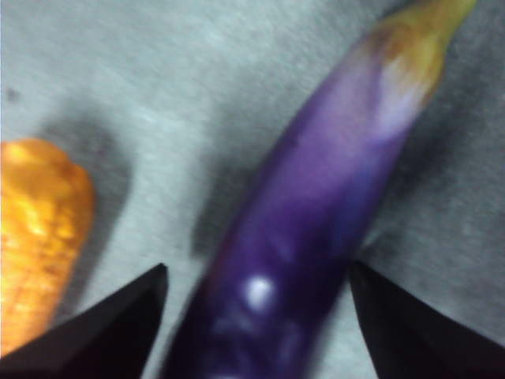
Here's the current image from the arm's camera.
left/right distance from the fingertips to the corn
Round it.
Close to 8 centimetres to the left.
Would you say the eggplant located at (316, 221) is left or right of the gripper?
Looks like right.
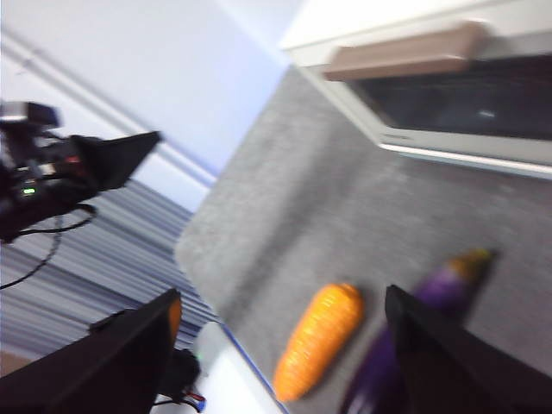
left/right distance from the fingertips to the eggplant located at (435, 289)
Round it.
Close to 13 centimetres to the right.
